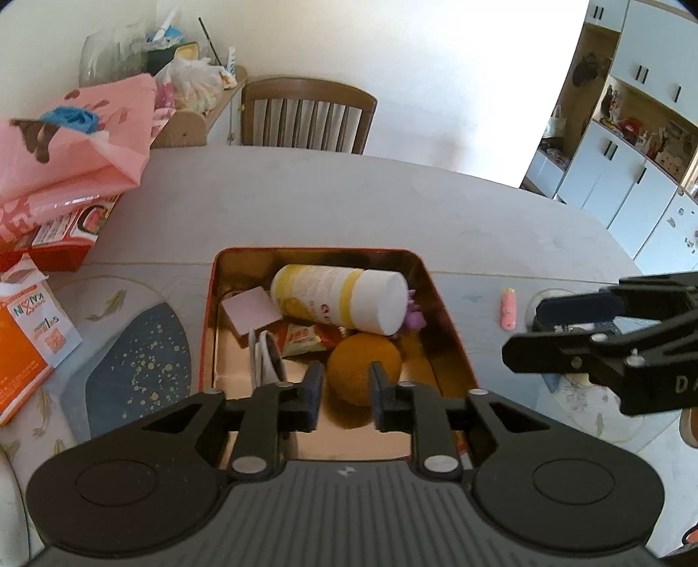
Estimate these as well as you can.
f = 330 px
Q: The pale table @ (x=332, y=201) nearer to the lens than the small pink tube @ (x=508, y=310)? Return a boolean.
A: false
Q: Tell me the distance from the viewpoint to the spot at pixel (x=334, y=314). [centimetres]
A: 23.4 centimetres
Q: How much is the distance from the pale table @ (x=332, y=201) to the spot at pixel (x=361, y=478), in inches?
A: 16.7 inches
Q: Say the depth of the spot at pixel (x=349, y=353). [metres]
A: 0.220 metres
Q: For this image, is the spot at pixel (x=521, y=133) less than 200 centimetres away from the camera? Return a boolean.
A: true
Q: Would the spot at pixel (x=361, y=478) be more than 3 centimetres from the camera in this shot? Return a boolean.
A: true
